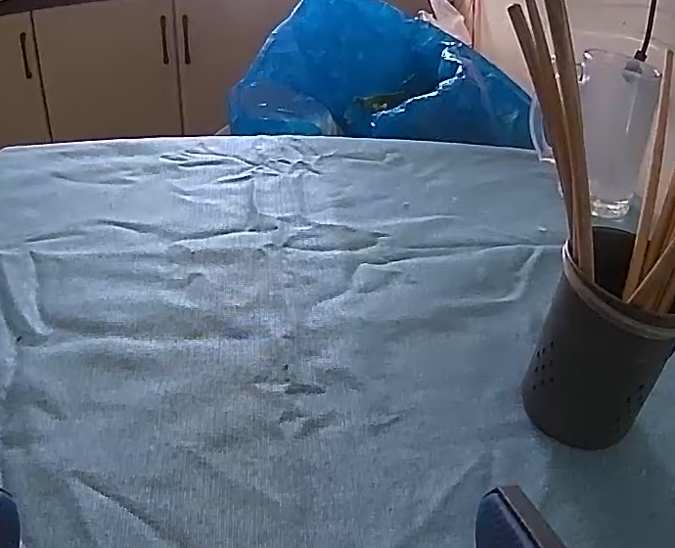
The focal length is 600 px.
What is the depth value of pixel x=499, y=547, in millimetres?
Seen from the camera, pixel x=499, y=547 lies at a depth of 105 millimetres.
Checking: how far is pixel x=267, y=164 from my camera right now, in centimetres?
The range from the camera to pixel x=267, y=164 is 56.7 centimetres.
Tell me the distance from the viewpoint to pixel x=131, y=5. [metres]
The distance from the camera to pixel x=131, y=5 is 1.321 metres.
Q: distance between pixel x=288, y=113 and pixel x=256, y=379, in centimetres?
Straight-line distance, pixel x=288, y=113 to pixel x=256, y=379: 56.2 centimetres.
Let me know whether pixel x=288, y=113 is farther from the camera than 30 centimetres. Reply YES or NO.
YES
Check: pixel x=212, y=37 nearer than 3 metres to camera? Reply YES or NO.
YES
